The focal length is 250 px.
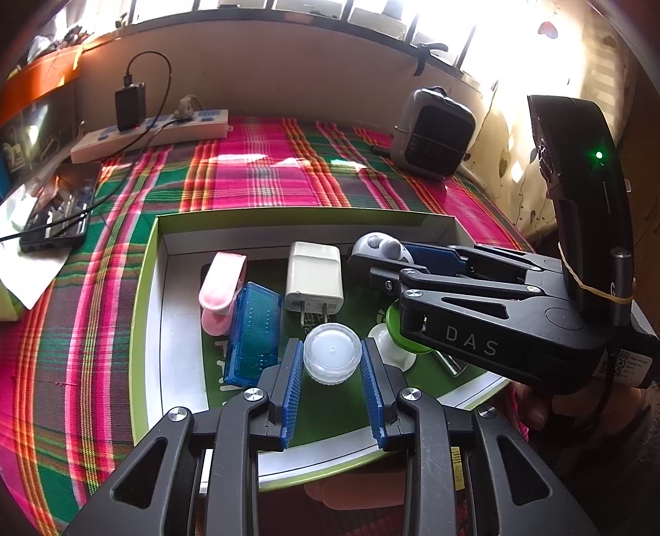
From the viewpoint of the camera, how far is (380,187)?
0.286m

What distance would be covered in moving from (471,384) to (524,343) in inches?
4.22

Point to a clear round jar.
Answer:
[332,358]

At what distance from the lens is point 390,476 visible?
0.281ft

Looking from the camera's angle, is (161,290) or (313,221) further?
(313,221)

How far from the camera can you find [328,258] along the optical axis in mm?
158

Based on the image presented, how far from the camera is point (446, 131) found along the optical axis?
0.292m

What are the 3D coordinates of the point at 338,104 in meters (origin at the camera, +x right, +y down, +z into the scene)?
(0.018, -0.351, 0.421)

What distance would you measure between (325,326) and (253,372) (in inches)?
1.64

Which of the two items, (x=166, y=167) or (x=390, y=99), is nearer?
(x=166, y=167)

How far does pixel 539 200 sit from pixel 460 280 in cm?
59.4

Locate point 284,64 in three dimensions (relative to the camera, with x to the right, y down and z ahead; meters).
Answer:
(-0.083, -0.395, 0.334)

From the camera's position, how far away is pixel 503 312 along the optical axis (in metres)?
0.077

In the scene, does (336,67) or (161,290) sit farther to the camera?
(336,67)

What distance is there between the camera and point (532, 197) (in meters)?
0.438

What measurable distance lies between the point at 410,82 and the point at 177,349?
593 millimetres

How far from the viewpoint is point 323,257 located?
15.7cm

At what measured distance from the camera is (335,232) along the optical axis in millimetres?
185
